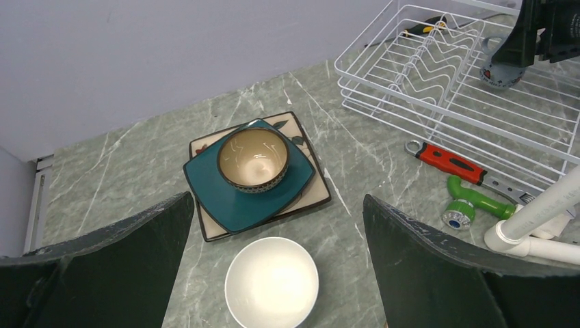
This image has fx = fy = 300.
**Question:** Horizontally in the frame, is the teal square plate at (212, 184) to the right or left of the hand?
**Answer:** Left

**Question:** Does the brown glazed bowl at (253, 158) lie within 10 centimetres of the gripper's fingertips in a direct line? (yes/no)
**Answer:** No

**Question:** In the camera image, which side of the white bowl at (271, 281) is the gripper on: left or right?
**Answer:** Right

**Question:** In image coordinates, must the teal square plate at (212, 184) move up or down to reach the white bowl at (271, 281)?
**Answer:** Down

